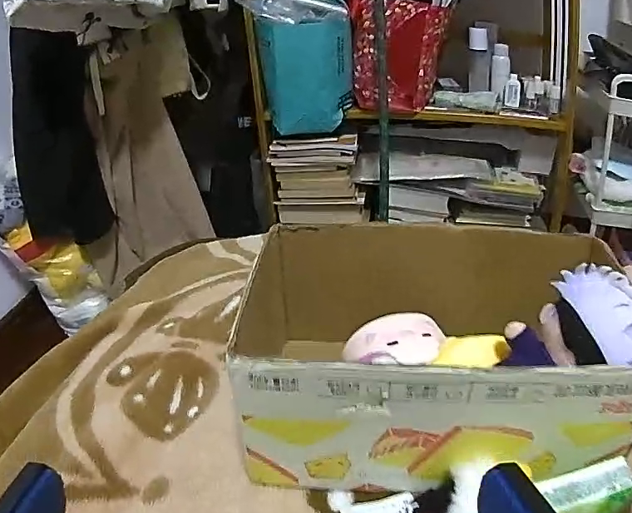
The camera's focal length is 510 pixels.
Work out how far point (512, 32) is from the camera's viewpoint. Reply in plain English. Approximately 1.125 m.
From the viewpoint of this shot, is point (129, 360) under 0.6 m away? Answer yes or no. yes
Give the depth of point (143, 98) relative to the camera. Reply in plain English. 1.004 m from the camera.
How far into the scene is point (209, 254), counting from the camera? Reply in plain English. Approximately 0.615 m.
